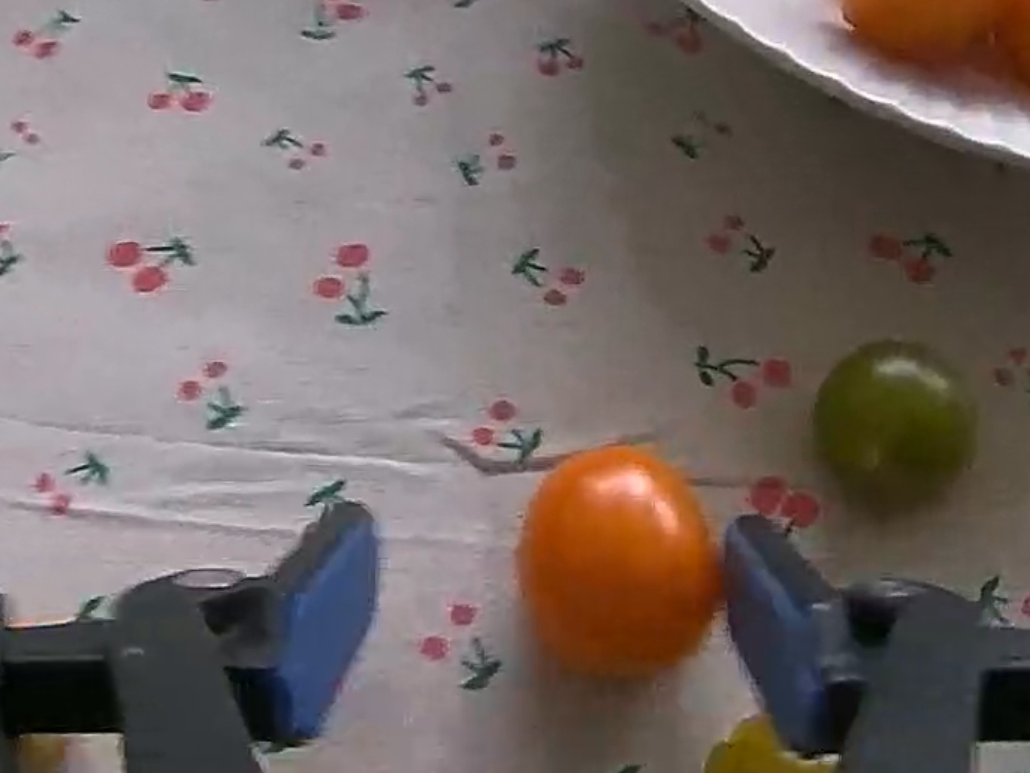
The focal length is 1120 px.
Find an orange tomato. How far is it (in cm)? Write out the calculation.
Pixel: (619, 565)
Edge pixels: (579, 455), (653, 670)
Size in the image = sqrt((653 - 579)^2 + (670 - 455)^2) = 227 px
Real size ≈ 3.4 cm
Depth = focal length * real size / size in the image = 1120 * 3.4 / 227 = 16.8 cm
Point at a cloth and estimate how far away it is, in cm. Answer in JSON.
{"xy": [187, 181], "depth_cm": 22.2}
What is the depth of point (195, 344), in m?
0.200
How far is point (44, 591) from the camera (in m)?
0.170
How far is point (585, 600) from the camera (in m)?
0.155
